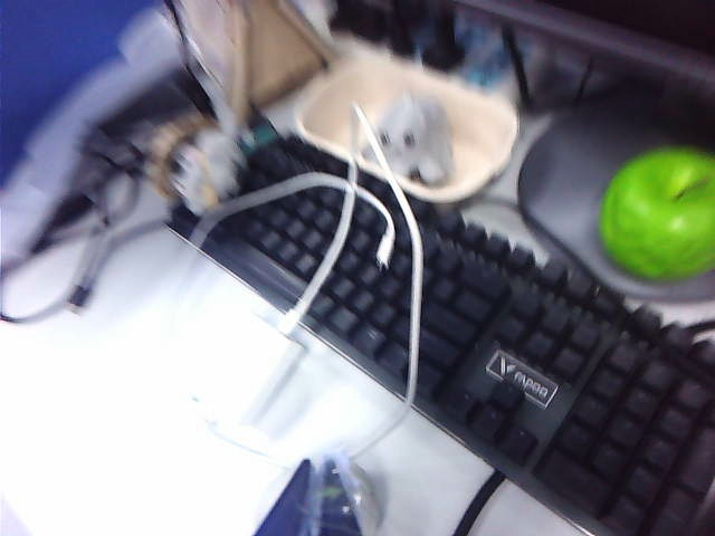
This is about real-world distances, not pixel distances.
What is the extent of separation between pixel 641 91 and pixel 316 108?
28.2cm

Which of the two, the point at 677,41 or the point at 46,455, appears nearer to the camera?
the point at 677,41

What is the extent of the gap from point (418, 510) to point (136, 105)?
452 millimetres

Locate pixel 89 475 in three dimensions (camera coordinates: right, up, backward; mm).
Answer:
(-197, -150, -366)

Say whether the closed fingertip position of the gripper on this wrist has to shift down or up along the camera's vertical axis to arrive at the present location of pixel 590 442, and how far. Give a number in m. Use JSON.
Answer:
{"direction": "down", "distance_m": 0.062}

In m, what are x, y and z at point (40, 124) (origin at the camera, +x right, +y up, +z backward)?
(-0.343, 0.150, -0.540)

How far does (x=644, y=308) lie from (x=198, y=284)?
337mm

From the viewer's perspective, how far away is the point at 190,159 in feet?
1.277

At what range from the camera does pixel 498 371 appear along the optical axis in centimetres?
32.8

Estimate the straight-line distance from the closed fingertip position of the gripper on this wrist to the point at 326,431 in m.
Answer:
0.267

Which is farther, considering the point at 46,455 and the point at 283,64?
the point at 283,64

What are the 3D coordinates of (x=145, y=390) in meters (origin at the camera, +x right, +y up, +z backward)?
(-0.168, -0.095, -0.393)

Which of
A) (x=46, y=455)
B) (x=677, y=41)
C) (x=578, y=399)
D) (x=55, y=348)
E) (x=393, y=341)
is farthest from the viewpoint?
(x=55, y=348)

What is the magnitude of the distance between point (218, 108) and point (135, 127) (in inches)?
3.38

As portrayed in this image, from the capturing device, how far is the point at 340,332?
354 millimetres

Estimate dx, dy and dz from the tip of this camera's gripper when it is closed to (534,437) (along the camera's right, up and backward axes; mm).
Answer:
(107, -61, -198)

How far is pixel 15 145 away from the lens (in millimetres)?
529

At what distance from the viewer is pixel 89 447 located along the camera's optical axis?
0.376m

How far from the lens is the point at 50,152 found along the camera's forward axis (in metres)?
0.481

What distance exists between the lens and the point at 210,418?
368 mm

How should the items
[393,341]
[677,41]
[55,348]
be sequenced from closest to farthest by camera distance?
[677,41]
[393,341]
[55,348]

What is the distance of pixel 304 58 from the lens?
50.3 cm

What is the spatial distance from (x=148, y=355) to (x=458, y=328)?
249 mm

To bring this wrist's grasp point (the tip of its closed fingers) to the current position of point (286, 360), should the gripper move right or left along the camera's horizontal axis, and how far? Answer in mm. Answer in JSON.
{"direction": "left", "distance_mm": 45}

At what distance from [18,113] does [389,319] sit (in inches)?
17.77

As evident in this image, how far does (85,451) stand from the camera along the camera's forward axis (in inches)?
14.79

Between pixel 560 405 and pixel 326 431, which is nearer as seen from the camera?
pixel 560 405
